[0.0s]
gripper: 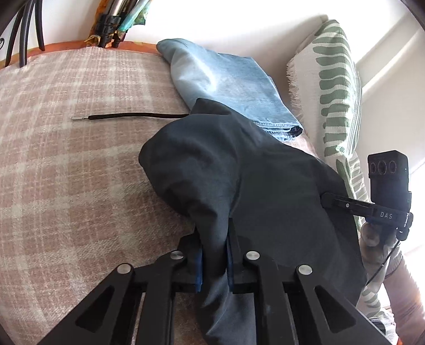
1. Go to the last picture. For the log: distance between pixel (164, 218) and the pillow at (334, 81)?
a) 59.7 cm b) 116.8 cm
a
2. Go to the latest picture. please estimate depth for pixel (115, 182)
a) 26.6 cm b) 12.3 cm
b
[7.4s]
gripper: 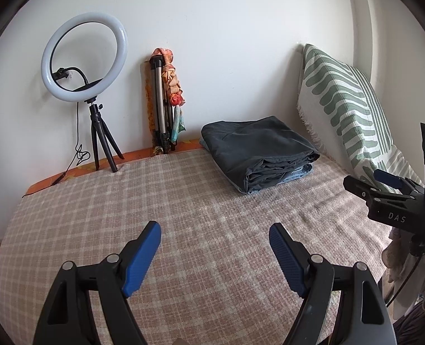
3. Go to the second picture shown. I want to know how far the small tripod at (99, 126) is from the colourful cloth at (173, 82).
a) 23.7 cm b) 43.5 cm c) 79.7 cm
a
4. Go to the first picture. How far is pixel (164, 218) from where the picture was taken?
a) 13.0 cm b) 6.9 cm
a
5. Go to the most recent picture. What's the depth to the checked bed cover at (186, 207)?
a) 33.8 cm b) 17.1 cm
a
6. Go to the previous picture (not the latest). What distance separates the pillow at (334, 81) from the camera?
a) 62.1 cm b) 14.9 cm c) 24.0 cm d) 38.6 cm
d
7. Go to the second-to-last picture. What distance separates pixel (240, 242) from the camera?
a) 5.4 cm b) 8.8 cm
b
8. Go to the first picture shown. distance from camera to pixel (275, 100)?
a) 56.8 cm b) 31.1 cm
b
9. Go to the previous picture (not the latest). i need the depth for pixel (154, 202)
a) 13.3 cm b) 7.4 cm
a
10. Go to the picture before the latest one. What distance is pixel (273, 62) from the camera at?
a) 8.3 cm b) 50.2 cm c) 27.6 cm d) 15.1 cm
b
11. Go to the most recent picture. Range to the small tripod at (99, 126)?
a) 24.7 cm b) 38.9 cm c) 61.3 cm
b
